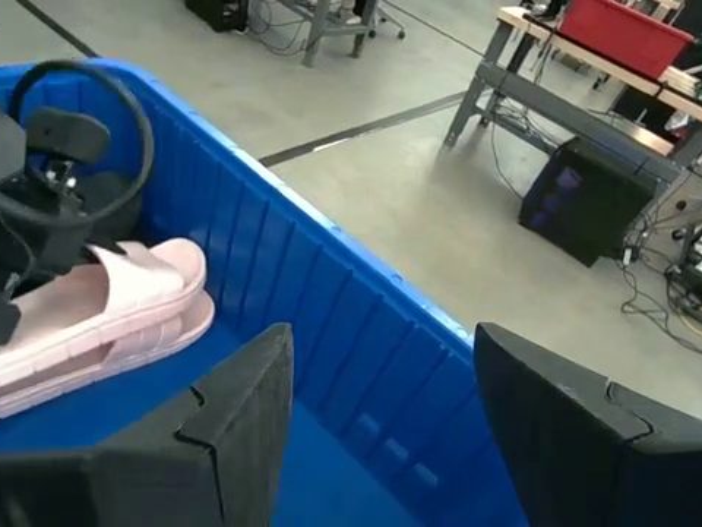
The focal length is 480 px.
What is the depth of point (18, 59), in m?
2.451
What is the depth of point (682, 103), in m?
2.274
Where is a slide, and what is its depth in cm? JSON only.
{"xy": [76, 330], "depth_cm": 39.2}
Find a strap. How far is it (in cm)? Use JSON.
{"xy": [142, 271], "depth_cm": 41.5}
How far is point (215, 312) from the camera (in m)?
0.527
